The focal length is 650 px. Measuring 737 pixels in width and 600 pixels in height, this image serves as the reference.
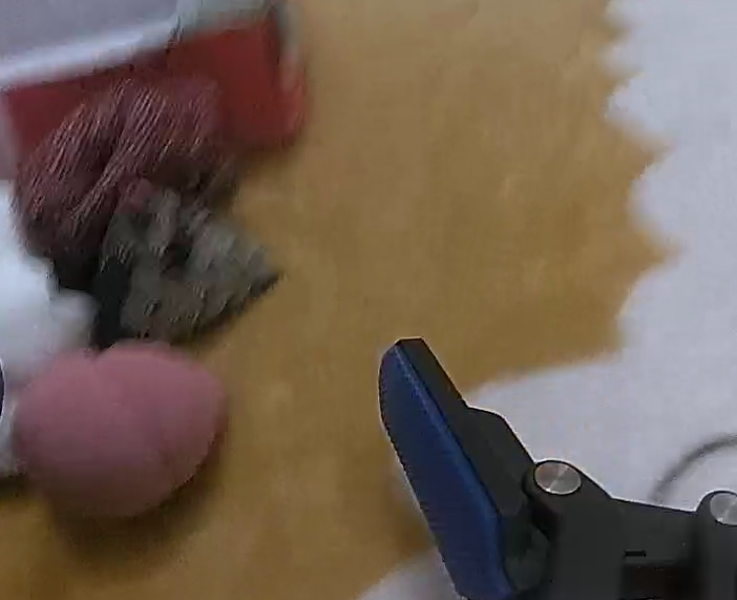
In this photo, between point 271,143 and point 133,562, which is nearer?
point 133,562

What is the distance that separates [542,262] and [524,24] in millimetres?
145

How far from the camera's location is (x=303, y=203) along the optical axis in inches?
7.91

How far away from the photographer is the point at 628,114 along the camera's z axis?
21.4 cm

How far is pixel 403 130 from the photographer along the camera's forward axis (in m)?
0.220

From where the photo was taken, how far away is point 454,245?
0.598ft

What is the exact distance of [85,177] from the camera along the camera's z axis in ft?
0.490

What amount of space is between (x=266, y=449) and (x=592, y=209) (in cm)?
11.4

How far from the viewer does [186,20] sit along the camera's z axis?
0.671 ft

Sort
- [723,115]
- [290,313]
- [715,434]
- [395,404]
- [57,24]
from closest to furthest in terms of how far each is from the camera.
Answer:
[395,404] < [715,434] < [290,313] < [723,115] < [57,24]

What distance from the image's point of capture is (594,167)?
0.647ft

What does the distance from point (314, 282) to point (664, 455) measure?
0.342 feet

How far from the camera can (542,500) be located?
0.080 m

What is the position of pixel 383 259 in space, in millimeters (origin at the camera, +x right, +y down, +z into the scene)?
(4, -11, 182)

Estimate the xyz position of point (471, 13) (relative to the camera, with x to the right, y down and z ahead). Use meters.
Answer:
(0.054, -0.129, 0.279)

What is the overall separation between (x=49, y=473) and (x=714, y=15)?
0.319 meters

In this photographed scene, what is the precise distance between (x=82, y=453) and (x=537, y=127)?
0.573 ft

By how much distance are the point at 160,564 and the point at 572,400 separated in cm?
9.9

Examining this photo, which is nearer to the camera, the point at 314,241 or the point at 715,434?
the point at 715,434

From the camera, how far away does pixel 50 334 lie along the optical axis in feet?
0.454

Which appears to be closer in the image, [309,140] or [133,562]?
[133,562]

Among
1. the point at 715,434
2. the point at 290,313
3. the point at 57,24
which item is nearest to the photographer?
the point at 715,434

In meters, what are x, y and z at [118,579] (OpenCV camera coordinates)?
(-0.050, 0.064, 0.127)
